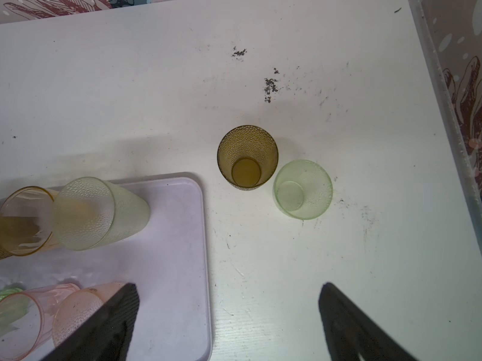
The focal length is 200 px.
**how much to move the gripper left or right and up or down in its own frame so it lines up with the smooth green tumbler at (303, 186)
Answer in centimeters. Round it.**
Right: 12 centimeters; down: 7 centimeters.

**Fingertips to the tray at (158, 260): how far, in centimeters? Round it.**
Approximately 27 centimeters.

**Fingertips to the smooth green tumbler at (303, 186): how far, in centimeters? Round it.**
Approximately 27 centimeters.

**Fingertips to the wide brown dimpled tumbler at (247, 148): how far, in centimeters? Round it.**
Approximately 25 centimeters.

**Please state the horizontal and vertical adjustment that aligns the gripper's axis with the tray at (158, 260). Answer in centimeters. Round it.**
Left: 11 centimeters; down: 17 centimeters.

